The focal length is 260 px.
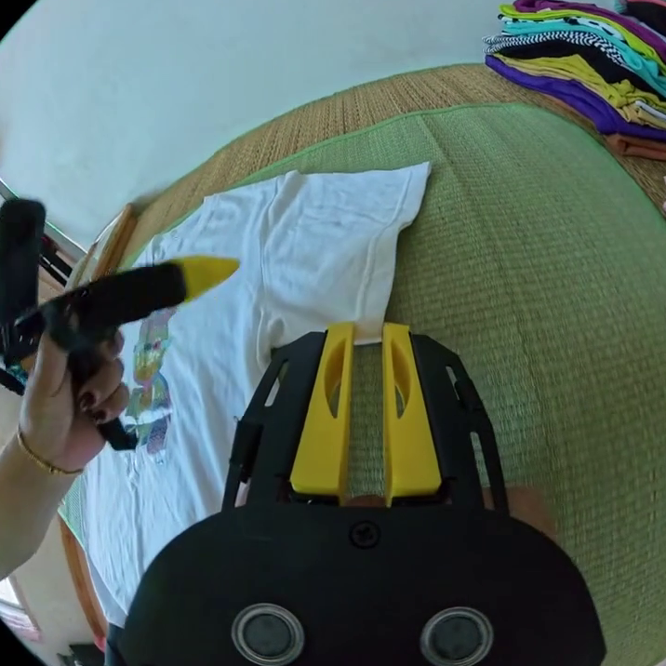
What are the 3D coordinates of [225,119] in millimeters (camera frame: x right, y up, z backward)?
(-322, 590, -564)

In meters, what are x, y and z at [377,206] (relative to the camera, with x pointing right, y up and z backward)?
(0.046, 0.140, -0.269)

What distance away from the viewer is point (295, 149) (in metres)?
0.430

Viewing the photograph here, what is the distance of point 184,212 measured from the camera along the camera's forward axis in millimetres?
545

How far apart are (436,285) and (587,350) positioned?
0.132 meters

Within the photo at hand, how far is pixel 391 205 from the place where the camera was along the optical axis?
0.260 metres

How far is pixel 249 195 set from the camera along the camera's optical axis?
1.322ft

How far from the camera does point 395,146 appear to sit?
0.306 meters

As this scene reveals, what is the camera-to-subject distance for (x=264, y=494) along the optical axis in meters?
0.058

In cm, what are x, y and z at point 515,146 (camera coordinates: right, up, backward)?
(21.8, 23.5, -22.3)

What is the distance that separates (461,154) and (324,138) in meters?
0.271

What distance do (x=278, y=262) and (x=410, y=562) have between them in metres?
0.301

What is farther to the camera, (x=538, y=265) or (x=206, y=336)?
(x=206, y=336)

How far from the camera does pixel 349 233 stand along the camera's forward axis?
26.6 centimetres

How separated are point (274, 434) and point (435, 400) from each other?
0.050 meters

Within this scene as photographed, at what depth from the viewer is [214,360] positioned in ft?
0.944

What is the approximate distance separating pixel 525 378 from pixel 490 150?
279 mm

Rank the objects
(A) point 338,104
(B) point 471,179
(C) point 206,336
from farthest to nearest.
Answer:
(A) point 338,104, (C) point 206,336, (B) point 471,179

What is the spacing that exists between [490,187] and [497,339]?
17.3 centimetres

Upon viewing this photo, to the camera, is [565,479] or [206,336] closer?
[565,479]

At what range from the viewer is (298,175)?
371mm

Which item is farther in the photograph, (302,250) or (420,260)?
(302,250)

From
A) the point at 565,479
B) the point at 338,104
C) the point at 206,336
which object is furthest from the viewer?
the point at 338,104
